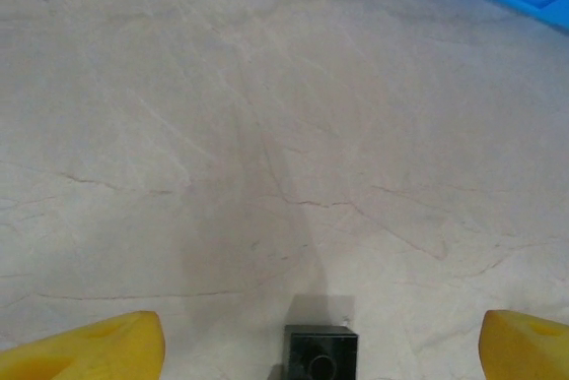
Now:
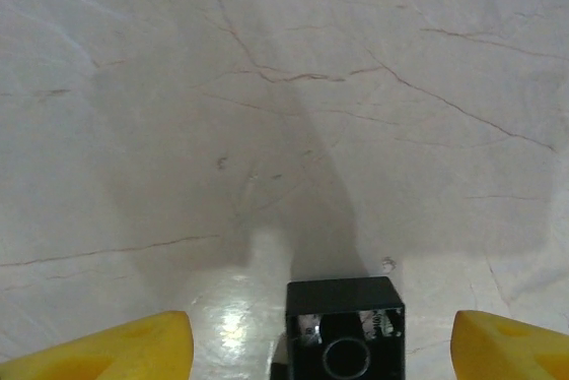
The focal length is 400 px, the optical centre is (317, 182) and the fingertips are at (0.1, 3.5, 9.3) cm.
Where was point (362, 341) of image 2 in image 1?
[332, 359]
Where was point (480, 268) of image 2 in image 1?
[399, 329]
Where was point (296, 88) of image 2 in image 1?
[302, 208]
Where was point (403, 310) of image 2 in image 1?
[356, 340]
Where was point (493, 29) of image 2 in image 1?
[407, 191]
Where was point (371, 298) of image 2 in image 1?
[338, 331]
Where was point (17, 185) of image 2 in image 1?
[123, 245]
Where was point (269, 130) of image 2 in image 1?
[284, 230]
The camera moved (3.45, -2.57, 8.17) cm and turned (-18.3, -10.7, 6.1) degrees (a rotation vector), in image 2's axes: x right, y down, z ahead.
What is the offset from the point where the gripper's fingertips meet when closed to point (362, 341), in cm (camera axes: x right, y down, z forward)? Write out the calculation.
In image 1: (332, 359)
Lens distortion: small
Without the rotation = (332, 359) rotated by (18.3, 10.7, -6.1) degrees = (416, 217)
Parallax in y = 217 - 341 = -124 px
Pixels from centre = 217 - 182 = 35 px
Depth = (focal length × move down - pixels from centre × move ahead) / parallax = (400 × (-2.57) - 35 × 8.17) / (-124) = (-1028 - 285.95) / (-124) = -1313.95 / (-124) = 10.6 cm
Right of the camera = (x - centre x) × depth / focal length = (362 - 317) × 10.6 / 400 = 1.2 cm
Down from the camera = (y - centre y) × depth / focal length = (341 - 182) × 10.6 / 400 = 4.2 cm
Offset = (right, down, depth) - fingertips = (1.2, 4.2, 10.6) - (0.1, 3.5, 9.3) = (1.1, 0.7, 1.3) cm
Between the fingers? maybe
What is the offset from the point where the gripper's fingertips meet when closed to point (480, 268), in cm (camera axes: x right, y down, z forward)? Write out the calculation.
In image 1: (399, 329)
Lens distortion: small
Without the rotation = (399, 329) rotated by (18.3, 10.7, -6.1) degrees = (482, 186)
Parallax in y = 186 - 268 = -82 px
Pixels from centre = 186 - 182 = 4 px
Depth = (focal length × move down - pixels from centre × move ahead) / parallax = (400 × (-2.57) - 4 × 8.17) / (-82) = (-1028 - 32.68) / (-82) = -1060.68 / (-82) = 12.9 cm
Right of the camera = (x - centre x) × depth / focal length = (480 - 317) × 12.9 / 400 = 5.3 cm
Down from the camera = (y - centre y) × depth / focal length = (268 - 182) × 12.9 / 400 = 2.8 cm
Offset = (right, down, depth) - fingertips = (5.3, 2.8, 12.9) - (0.1, 3.5, 9.3) = (5.2, -0.7, 3.6) cm
Between the fingers? no
